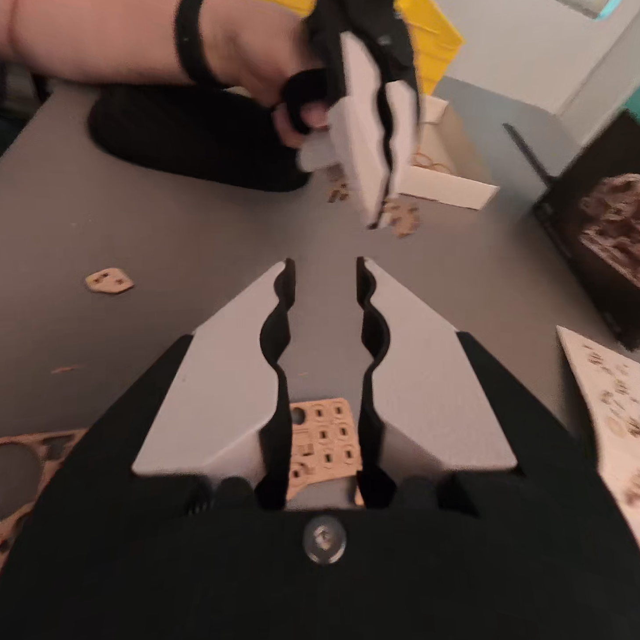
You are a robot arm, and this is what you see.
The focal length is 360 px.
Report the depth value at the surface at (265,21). approx. 22.5 cm
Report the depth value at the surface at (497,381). approx. 8.0 cm
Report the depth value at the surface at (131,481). approx. 6.5 cm
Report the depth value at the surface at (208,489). approx. 6.7 cm
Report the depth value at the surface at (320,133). approx. 20.8 cm
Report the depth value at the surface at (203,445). approx. 7.0 cm
